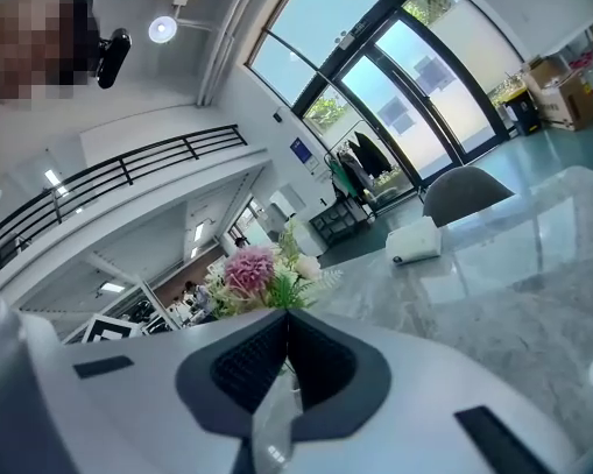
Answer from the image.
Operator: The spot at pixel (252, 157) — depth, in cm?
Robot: ~354.1 centimetres
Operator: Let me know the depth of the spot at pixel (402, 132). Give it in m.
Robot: ~2.374 metres
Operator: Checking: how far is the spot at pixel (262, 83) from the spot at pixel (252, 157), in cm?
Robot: ~174.5 centimetres
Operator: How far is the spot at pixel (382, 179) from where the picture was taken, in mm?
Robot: ~3064 millimetres
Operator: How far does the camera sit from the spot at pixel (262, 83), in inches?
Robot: ~118.4 inches
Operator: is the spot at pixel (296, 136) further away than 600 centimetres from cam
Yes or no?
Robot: No
